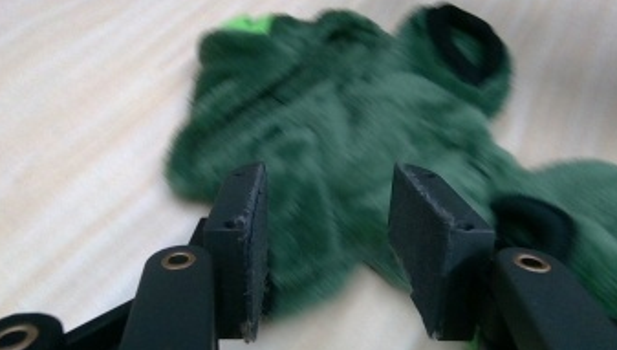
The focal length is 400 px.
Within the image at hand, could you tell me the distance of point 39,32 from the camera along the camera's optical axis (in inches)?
9.94

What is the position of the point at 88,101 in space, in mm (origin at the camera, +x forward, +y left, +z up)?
(224, 127, 42)

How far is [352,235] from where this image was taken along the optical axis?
16.6cm

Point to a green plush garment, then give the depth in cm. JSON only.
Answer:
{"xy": [383, 134], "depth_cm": 17.3}

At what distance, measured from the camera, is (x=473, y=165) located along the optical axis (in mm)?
176

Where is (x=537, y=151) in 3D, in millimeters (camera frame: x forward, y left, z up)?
(223, -127, 13)

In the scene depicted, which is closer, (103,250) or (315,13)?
(103,250)

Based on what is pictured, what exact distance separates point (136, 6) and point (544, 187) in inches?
10.68

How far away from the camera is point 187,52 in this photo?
24.9cm

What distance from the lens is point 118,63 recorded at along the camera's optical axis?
0.241 m

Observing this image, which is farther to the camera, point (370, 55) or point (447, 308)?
point (370, 55)

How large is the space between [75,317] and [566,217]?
0.203 m

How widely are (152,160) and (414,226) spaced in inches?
6.27

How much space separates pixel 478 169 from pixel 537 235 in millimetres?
35

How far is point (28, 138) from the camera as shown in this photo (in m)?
0.209

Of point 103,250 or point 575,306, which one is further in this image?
point 103,250

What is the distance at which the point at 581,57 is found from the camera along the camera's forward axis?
26.6 centimetres

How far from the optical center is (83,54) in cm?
24.4
